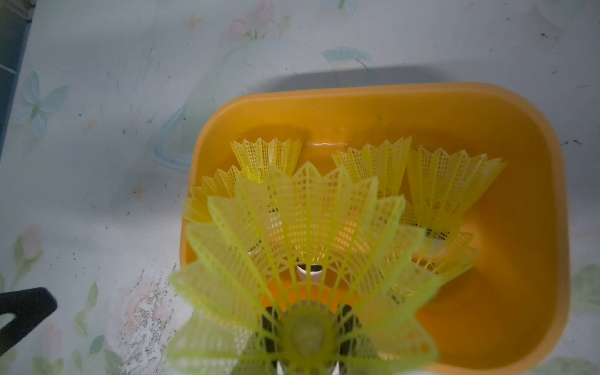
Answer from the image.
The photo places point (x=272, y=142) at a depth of 0.175 m.
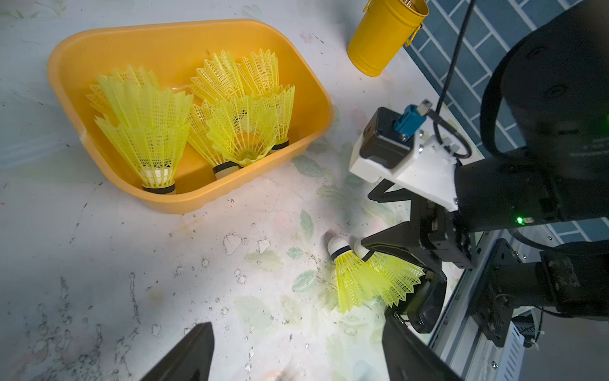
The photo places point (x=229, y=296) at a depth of 0.214 m.
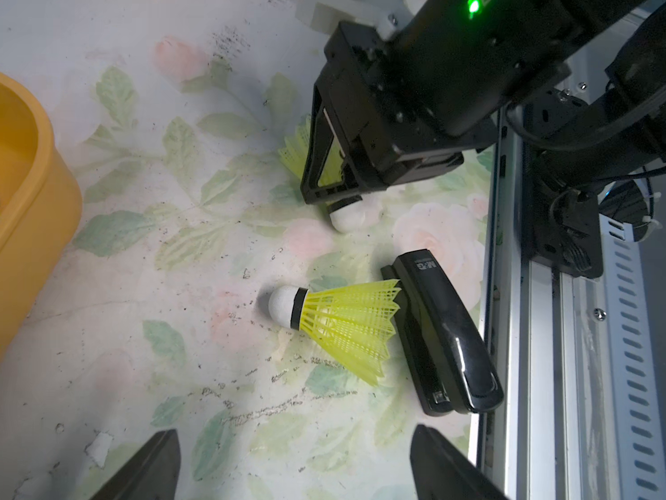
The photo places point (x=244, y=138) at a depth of 0.243 m.
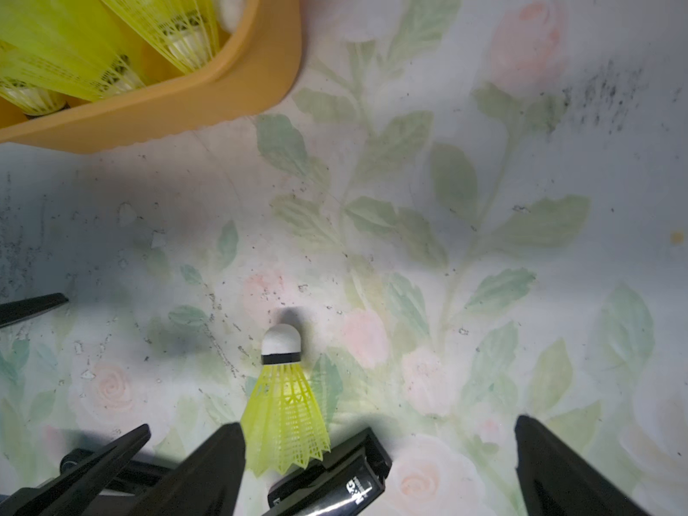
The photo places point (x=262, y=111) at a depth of 0.216 m.
